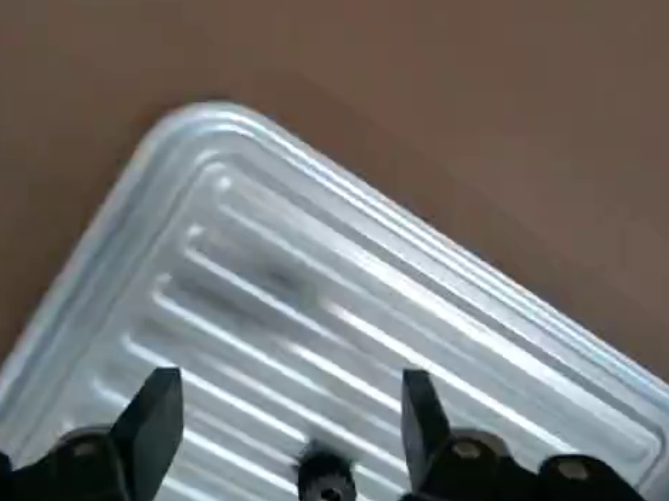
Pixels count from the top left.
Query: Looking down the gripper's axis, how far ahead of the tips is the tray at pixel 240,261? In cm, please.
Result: 4.3
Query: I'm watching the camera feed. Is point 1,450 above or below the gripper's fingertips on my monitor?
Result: below
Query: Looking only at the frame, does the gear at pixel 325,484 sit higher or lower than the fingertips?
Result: lower
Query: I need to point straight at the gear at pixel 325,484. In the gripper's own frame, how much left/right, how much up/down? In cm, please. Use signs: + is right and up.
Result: [0.9, -5.4]
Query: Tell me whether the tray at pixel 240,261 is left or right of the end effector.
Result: left
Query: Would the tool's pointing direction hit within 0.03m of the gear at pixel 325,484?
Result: no
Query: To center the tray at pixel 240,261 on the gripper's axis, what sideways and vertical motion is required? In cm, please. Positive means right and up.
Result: [-2.2, 2.8]
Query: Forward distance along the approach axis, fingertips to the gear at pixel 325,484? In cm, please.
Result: 3.8
